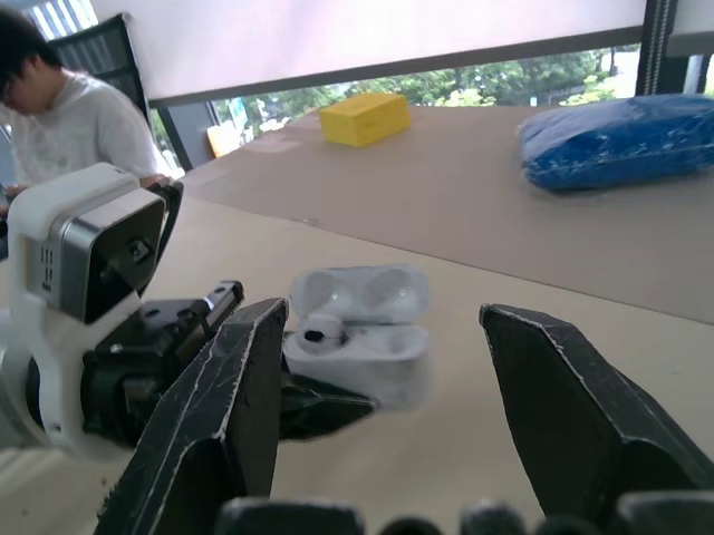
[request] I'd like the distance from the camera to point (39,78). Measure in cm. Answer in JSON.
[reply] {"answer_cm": 98.7}
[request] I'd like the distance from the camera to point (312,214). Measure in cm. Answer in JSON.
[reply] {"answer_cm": 47.4}
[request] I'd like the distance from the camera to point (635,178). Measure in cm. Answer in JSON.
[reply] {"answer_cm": 36.2}
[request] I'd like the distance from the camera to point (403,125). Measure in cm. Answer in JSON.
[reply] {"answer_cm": 65.5}
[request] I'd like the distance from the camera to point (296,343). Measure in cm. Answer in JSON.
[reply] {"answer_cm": 16.1}
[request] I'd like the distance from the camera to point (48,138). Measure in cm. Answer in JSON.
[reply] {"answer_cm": 106.5}
